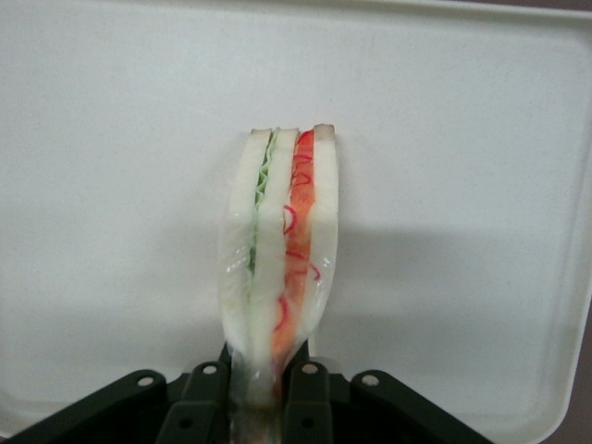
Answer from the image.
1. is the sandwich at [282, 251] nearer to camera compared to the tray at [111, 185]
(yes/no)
yes
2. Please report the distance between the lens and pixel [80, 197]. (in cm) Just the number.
20.5
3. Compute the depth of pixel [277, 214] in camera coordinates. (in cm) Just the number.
14.3
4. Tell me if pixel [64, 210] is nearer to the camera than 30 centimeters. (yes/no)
yes
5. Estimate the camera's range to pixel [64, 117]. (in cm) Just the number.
19.7
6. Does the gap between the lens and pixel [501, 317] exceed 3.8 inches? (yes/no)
yes
